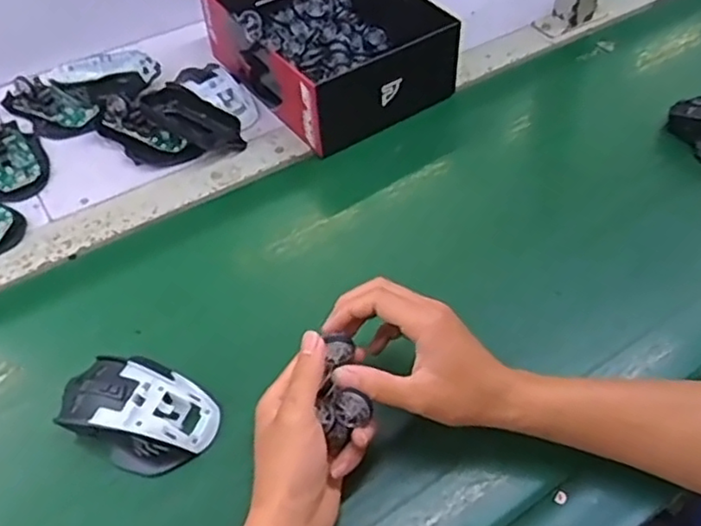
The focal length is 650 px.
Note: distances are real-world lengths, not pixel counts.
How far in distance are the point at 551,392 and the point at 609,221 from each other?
291 mm

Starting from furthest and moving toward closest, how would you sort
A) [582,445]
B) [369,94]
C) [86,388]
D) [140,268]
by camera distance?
1. [369,94]
2. [140,268]
3. [86,388]
4. [582,445]

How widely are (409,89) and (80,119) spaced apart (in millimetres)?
357

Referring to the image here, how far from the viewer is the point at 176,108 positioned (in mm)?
699

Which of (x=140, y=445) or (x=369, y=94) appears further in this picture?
(x=369, y=94)

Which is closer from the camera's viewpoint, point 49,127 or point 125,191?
point 125,191

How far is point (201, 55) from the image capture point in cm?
78.3

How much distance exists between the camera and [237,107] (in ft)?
2.332

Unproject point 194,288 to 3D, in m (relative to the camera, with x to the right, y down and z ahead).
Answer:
(-0.144, 0.024, 0.616)

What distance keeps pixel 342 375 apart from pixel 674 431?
8.74 inches

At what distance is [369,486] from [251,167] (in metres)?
0.352

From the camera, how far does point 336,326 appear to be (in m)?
0.452

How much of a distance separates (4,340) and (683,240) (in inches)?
24.67

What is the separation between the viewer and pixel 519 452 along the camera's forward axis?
1.533 ft

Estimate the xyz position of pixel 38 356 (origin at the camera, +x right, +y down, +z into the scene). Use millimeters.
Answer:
(-253, 76, 546)

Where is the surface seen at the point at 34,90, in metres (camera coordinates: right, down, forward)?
(-0.349, -0.191, 0.743)

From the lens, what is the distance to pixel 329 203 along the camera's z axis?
0.665m

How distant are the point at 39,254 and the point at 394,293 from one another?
13.75 inches

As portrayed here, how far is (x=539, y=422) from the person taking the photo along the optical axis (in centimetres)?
43.3

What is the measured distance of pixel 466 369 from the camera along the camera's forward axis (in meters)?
0.428

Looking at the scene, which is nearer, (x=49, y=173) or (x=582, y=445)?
(x=582, y=445)

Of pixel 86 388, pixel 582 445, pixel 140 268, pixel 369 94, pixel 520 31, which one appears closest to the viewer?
pixel 582 445

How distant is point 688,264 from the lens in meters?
0.628
